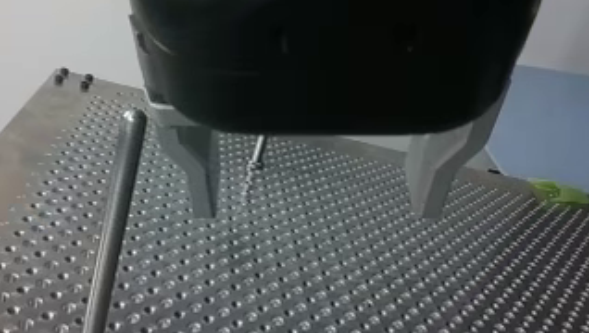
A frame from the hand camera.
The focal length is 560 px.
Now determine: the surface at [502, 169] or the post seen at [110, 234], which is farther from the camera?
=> The surface at [502, 169] is further.
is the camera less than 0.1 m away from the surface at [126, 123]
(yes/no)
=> No
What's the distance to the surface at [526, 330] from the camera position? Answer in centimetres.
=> It's roughly 49.3 cm from the lens.
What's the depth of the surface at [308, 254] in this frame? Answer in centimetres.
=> I'd estimate 49.5 cm.
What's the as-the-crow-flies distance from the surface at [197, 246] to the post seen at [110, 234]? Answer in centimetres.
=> Straight line: 17.7 cm.
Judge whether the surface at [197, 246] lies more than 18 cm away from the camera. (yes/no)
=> Yes
